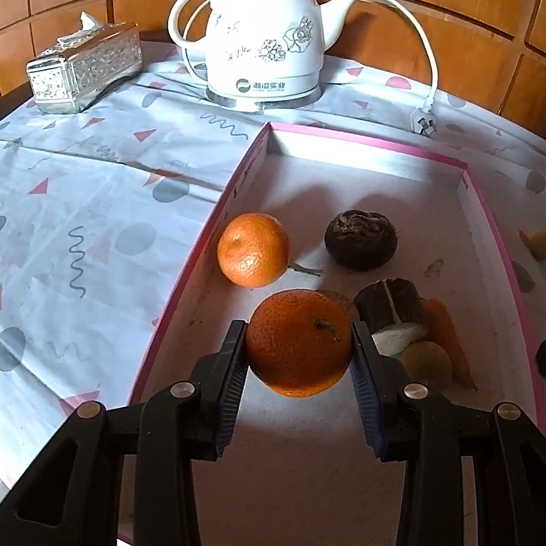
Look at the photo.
The real-world width of the dark round fruit at (361, 239) is close to 4 cm.
Measured from the camera, the closer of the small yellow fruit at (428, 364) and the dark round fruit at (361, 239) is the small yellow fruit.
Between the pink-rimmed tray and the silver tissue box, the one that comes first in depth is the pink-rimmed tray.
The cut dark fruit at (391, 306) appears at a camera distance of 14 cm.
